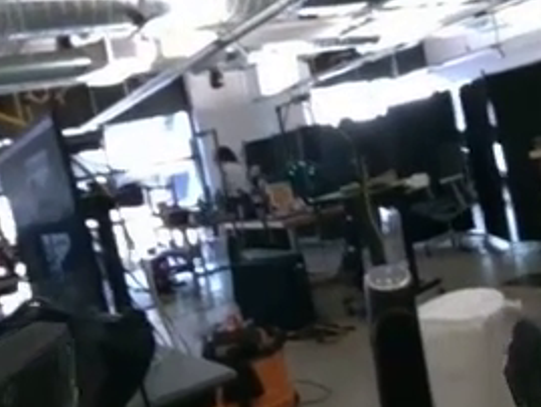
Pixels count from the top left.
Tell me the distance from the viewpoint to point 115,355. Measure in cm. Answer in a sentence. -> In camera coordinates, point 115,355 has a depth of 61.8 centimetres.
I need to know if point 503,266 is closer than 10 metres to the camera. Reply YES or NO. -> YES
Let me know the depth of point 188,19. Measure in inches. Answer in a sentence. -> The camera sees point 188,19 at a depth of 192.7 inches.
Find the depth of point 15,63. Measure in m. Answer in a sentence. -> The depth of point 15,63 is 5.132 metres.
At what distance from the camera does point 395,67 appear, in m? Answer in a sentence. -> Looking through the camera, point 395,67 is about 5.600 metres away.
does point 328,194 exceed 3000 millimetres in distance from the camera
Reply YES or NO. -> YES
